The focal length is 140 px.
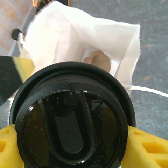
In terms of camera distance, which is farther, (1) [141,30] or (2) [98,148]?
(1) [141,30]

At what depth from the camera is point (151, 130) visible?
1.270 feet

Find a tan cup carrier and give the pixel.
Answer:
(101, 60)

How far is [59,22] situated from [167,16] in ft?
1.290

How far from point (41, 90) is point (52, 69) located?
0.021m

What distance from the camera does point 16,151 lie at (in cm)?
6.7

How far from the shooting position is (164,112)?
0.388m

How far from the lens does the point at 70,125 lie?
0.277 ft

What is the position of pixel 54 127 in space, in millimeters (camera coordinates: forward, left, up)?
(84, 18, -27)

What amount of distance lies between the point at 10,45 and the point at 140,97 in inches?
24.65

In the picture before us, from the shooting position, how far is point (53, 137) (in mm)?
84

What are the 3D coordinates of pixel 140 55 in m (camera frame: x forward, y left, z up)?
(0.435, -0.175, 0.088)

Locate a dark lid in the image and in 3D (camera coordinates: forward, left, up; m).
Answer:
(69, 118), at (0.084, 0.009, -0.021)

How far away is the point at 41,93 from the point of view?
3.07 inches

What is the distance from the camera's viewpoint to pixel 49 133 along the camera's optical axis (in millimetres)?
83

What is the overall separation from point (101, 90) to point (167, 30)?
0.454 m

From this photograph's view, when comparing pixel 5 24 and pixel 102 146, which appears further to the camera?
pixel 5 24

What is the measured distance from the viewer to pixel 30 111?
0.080 m

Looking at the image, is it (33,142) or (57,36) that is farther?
(57,36)
